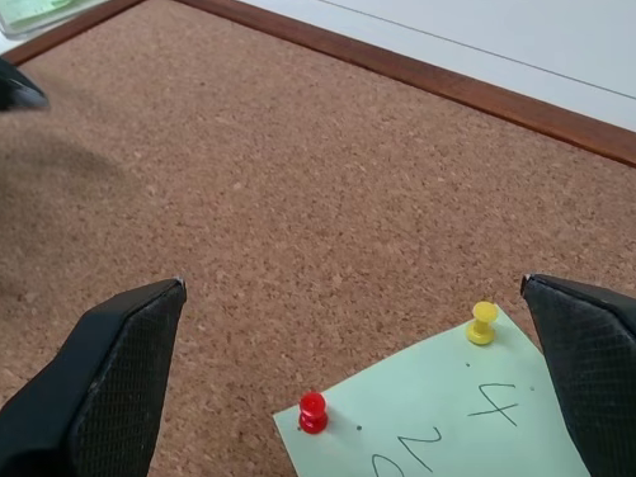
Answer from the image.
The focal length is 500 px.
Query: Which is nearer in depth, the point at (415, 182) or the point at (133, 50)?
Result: the point at (415, 182)
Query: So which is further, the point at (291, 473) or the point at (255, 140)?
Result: the point at (255, 140)
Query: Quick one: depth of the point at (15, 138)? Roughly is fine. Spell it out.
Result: nine inches
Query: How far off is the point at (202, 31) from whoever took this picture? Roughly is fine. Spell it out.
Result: eleven inches
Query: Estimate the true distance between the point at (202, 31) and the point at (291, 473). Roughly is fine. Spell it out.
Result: ten inches
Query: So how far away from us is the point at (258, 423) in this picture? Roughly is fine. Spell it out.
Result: five inches
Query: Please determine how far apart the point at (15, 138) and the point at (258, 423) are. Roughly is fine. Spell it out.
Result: seven inches
